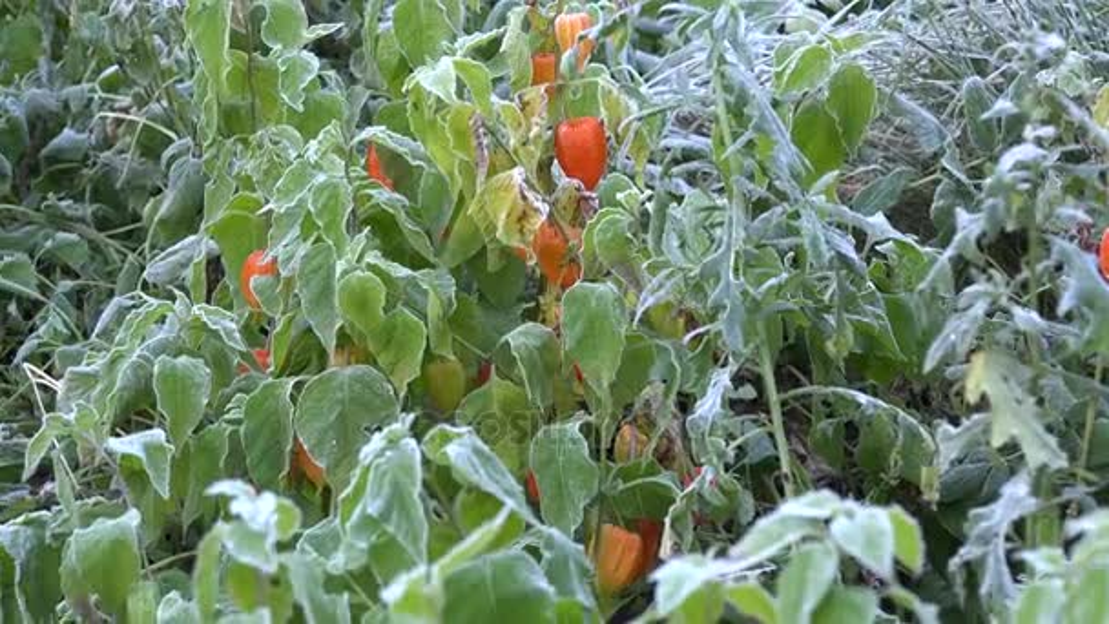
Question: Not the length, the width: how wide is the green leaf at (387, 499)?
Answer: I'd put it at 0.05 m.

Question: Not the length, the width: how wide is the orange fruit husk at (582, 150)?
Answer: I'd put it at 0.04 m.

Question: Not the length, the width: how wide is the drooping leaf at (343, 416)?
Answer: I'd put it at 0.07 m.

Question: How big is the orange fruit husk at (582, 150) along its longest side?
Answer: Somewhere around 0.05 m.

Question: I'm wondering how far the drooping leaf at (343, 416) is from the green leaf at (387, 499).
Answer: Best guess: 0.42 m.

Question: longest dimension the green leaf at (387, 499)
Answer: around 0.08 m

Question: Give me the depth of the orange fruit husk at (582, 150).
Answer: The camera is 2.07 m from the orange fruit husk at (582, 150).

